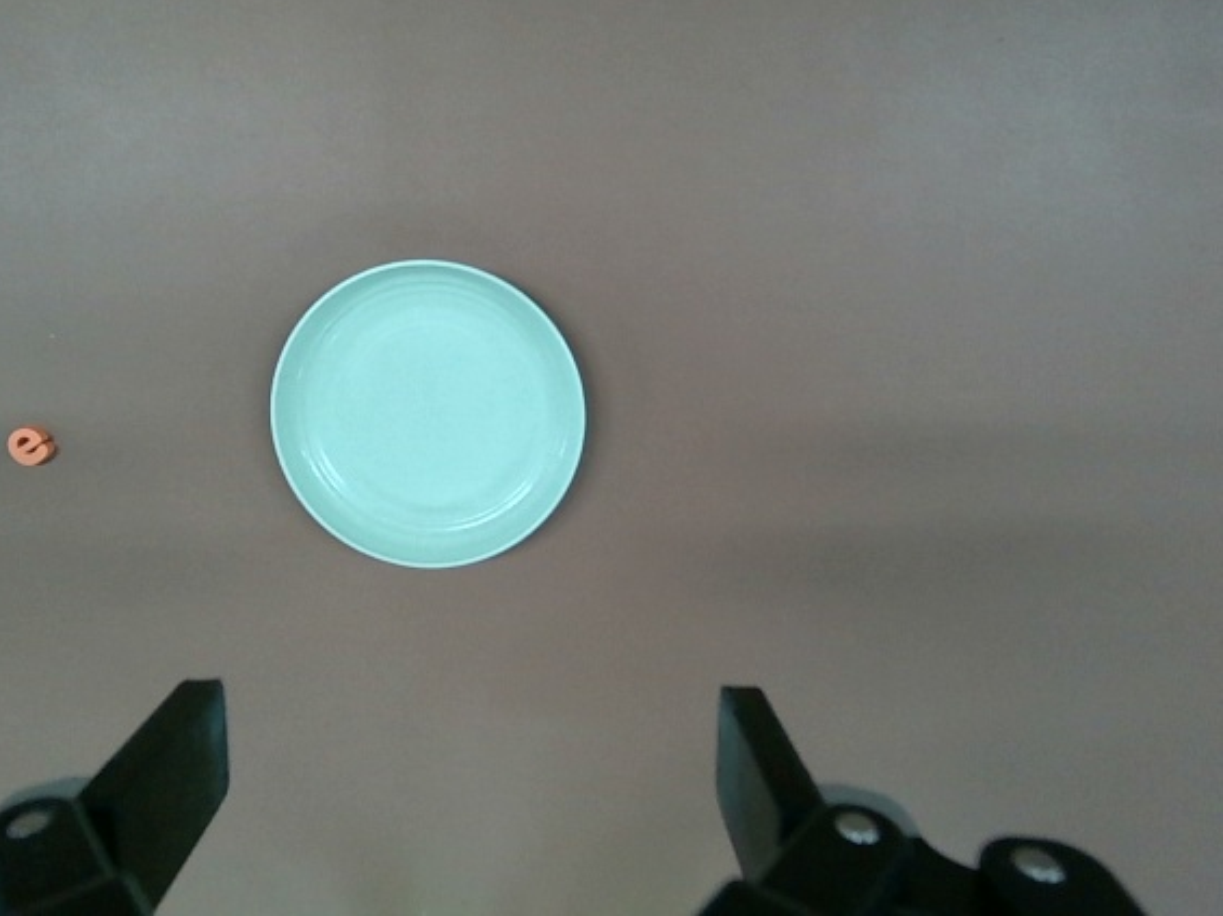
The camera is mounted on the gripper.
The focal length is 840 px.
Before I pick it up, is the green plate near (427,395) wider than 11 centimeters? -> yep
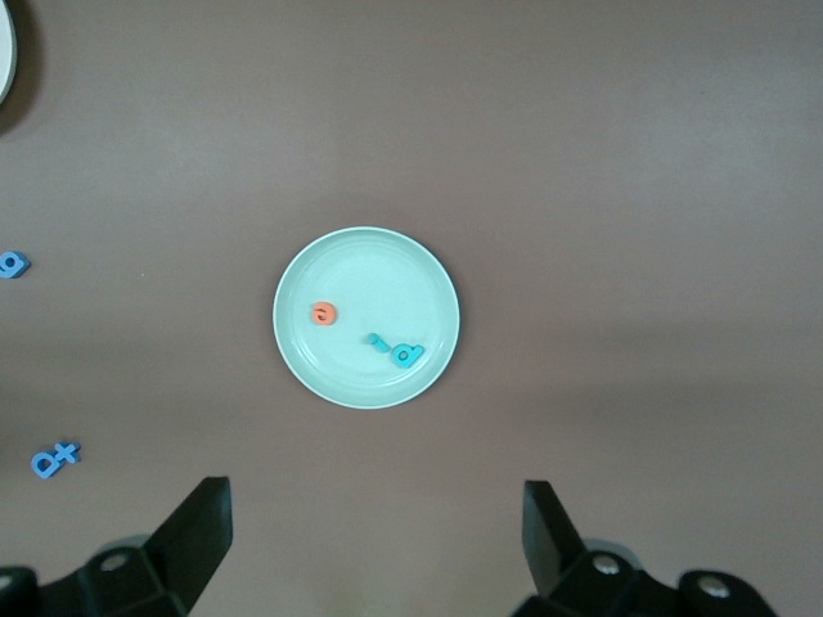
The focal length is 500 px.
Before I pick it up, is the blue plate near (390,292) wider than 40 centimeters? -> nope
